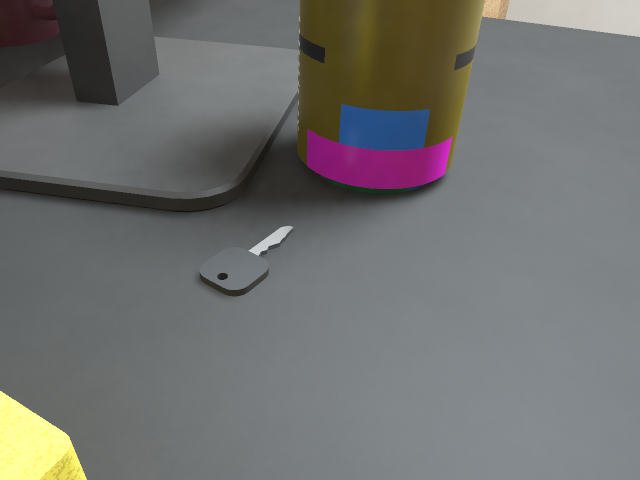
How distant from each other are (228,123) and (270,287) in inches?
4.87

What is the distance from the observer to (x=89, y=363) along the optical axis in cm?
15.7

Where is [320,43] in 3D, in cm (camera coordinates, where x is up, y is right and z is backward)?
(8.0, 0.0, -21.2)

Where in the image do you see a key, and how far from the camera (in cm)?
[241,265], 19.2 cm

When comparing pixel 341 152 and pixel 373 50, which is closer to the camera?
pixel 373 50

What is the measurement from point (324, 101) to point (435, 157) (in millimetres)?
56

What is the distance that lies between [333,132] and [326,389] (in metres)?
0.118

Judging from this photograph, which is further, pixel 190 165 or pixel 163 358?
pixel 190 165

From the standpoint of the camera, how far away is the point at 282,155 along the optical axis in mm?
272

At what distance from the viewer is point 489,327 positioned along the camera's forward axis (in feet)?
0.575

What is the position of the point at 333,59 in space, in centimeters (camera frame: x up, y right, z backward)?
(7.3, 0.5, -21.0)

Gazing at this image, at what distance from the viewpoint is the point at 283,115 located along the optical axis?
296mm

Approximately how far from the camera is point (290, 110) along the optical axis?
313 millimetres

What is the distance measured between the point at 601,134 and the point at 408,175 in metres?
0.152

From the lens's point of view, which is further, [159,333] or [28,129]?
[28,129]

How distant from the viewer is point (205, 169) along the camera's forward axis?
236mm

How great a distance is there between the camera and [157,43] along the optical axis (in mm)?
390

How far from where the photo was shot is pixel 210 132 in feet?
0.879
